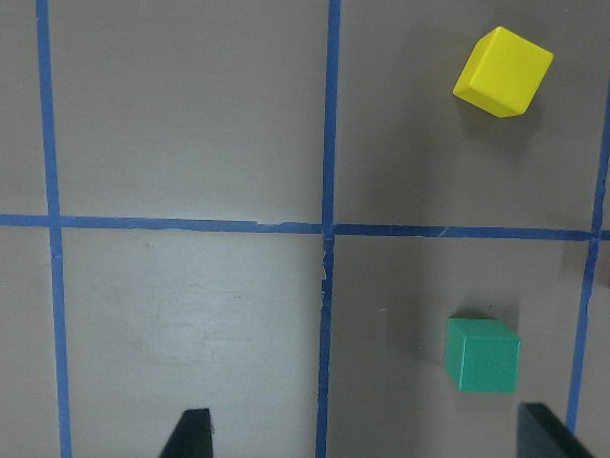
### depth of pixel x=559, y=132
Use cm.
43.5

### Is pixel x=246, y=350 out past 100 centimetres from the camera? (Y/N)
N.

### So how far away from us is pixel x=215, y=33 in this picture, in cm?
42.4

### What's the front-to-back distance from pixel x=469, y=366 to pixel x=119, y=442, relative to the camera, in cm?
6.5

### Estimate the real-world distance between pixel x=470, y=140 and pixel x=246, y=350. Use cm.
27.7

